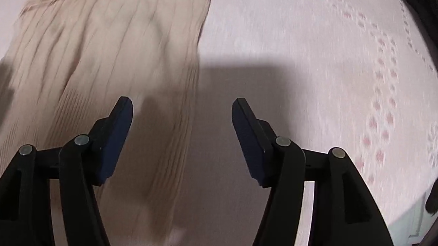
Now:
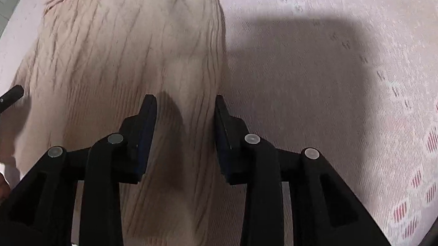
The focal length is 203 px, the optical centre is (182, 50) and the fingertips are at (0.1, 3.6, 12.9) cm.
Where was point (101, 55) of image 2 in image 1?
[90, 70]
